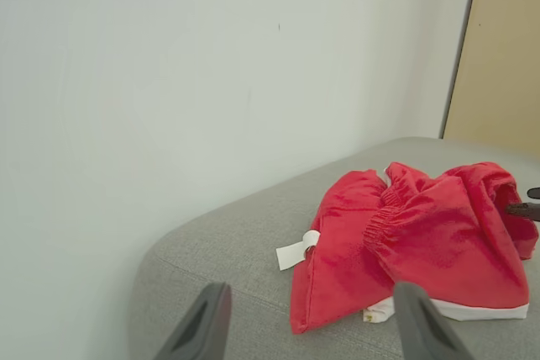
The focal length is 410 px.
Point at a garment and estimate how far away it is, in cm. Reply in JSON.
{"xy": [423, 230], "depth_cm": 37.4}
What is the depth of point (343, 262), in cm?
37.9
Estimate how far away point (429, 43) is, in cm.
130.8
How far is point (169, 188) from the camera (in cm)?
58.8
